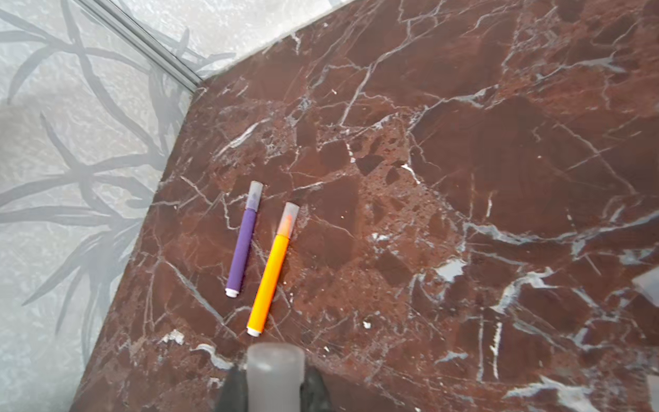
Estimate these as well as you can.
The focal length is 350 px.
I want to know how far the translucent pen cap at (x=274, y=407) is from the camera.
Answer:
Its depth is about 7.9 centimeters.
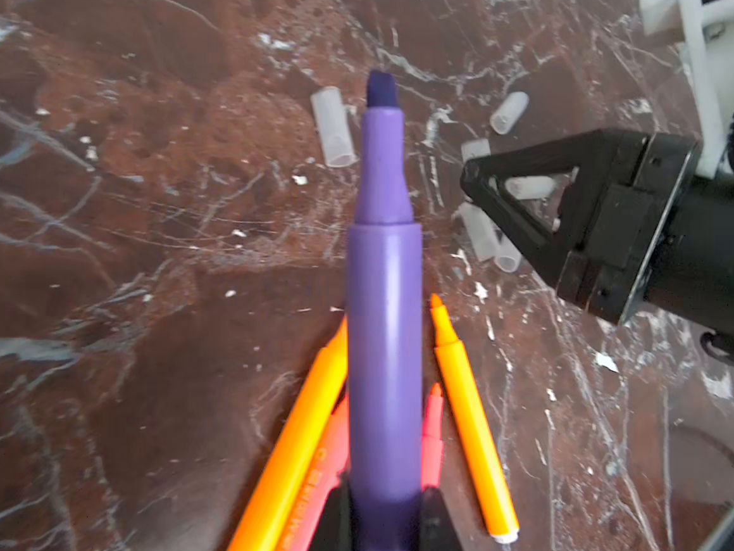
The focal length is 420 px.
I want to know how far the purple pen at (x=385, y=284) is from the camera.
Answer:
Its depth is about 7.6 centimeters.
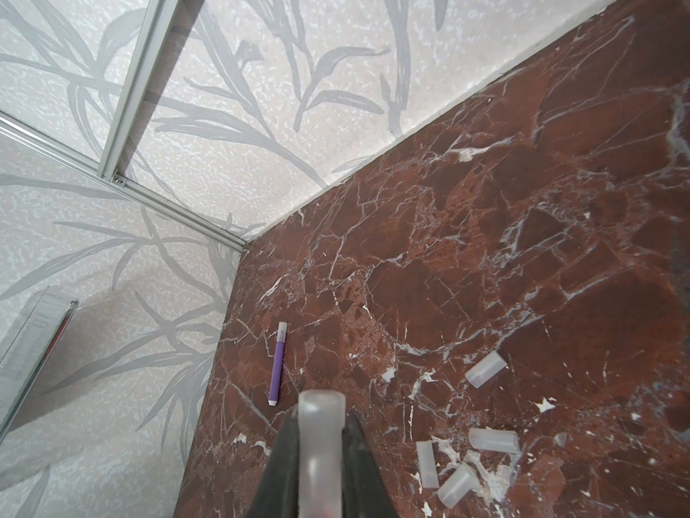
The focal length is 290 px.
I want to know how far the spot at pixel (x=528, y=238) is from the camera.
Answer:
Its depth is about 32.0 centimeters.
